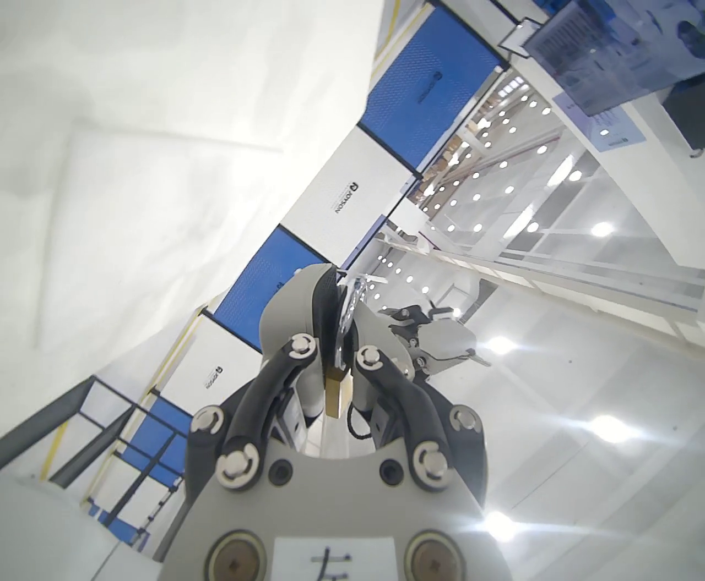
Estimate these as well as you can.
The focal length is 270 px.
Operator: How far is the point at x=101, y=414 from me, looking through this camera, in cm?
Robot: 233.8
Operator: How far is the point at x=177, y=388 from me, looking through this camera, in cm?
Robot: 374.3
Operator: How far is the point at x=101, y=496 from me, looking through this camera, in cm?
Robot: 415.8
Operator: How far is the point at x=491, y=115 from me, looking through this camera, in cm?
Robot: 953.7
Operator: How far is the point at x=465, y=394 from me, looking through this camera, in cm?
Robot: 855.0
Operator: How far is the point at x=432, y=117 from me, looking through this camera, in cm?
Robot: 269.5
